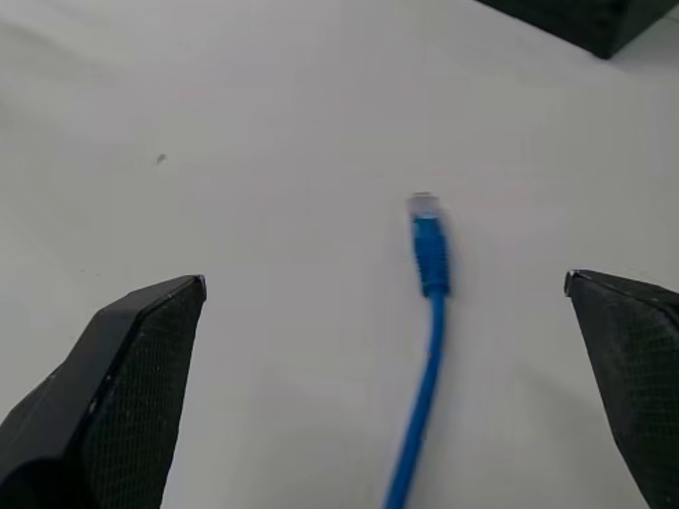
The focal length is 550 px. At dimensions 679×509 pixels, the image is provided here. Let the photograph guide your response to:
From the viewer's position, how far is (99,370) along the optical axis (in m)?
0.07

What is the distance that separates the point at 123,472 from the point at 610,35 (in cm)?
26.8

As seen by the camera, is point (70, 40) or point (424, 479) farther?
point (70, 40)

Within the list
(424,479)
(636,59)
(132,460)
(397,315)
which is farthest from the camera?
(636,59)

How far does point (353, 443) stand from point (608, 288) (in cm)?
7.8

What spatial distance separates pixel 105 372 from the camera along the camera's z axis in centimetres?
6.5

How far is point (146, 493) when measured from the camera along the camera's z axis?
0.238 ft

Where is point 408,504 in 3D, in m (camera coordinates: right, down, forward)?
(0.017, 0.060, 0.132)

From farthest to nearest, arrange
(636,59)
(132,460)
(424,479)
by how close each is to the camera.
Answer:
(636,59), (424,479), (132,460)

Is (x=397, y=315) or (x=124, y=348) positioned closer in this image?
(x=124, y=348)

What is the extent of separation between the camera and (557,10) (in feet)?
0.85

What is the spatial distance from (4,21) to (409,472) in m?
0.32

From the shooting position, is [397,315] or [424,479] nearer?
[424,479]

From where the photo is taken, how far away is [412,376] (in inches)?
6.07

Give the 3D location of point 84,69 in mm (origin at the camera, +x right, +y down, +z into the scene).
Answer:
(-126, -91, 262)

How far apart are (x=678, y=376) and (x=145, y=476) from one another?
7.1 centimetres

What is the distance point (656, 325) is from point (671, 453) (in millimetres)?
17

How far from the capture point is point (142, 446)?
2.80 inches

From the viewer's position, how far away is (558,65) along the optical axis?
0.839ft

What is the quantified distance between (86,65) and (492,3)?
0.21m

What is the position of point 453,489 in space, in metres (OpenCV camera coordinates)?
(0.028, 0.057, 0.133)

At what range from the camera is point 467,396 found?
0.488 feet

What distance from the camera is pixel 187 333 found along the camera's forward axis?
0.307 ft
